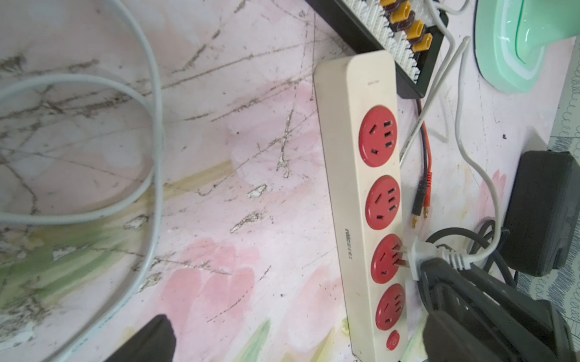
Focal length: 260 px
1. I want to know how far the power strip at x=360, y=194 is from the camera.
around 17.2 cm
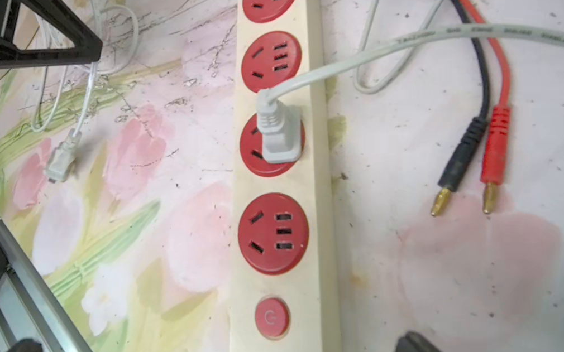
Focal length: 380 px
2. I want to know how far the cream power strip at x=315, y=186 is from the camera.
around 19.1 cm
